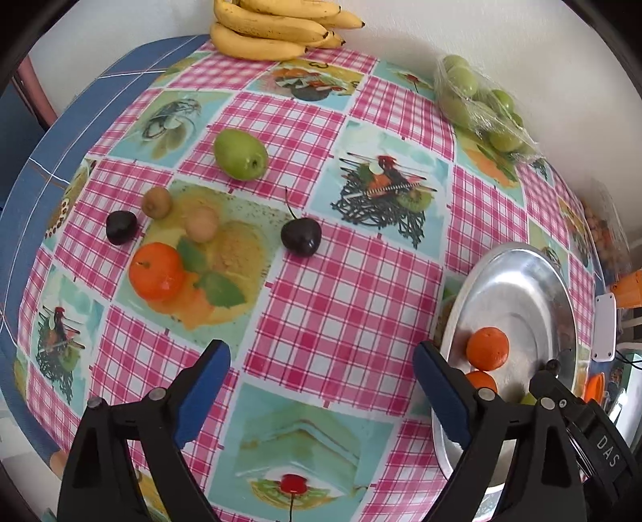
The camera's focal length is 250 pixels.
(1) Taking depth into account, what's the distance between the spot at pixel 181,287 and the spot at pixel 241,353?
Options: 2.6 inches | 10.0 inches | 5.1 inches
Solution: 2.6 inches
(2) Looking at this photo, what's the depth of the spot at pixel 512,178?
Options: 9.3 inches | 16.9 inches
Solution: 9.3 inches
(3) Is the distance from the camera to the spot at pixel 131,280 greater than the distance to the spot at pixel 181,287?
Options: No | Yes
Solution: No
(4) Checking: how far is the spot at pixel 374,340 from my camera right now?
Options: 2.4 inches | 6.6 inches | 4.0 inches
Solution: 6.6 inches
(5) Less than 3.4 inches from the camera: is that where the spot at pixel 260,312 is?
Options: No | Yes
Solution: No
(6) what depth is the spot at pixel 241,353 at
Options: 4.3 inches | 8.5 inches | 6.1 inches
Solution: 6.1 inches
